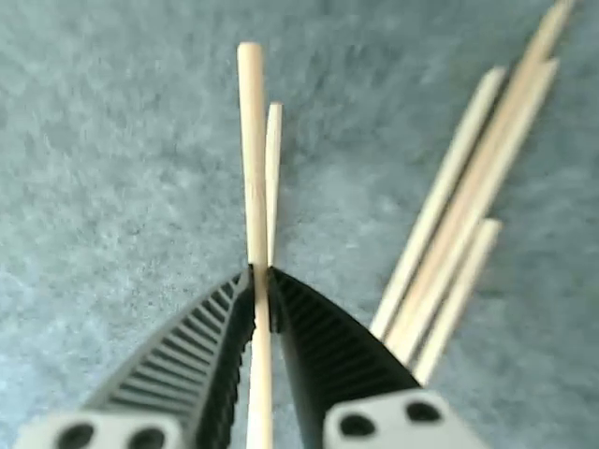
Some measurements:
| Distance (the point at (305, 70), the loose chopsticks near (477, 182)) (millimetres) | 75 |
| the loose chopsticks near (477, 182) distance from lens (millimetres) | 156 |
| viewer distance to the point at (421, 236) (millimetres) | 164 |
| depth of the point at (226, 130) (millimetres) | 165 |
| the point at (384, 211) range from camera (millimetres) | 165 |
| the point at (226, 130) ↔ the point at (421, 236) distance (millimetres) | 86 |
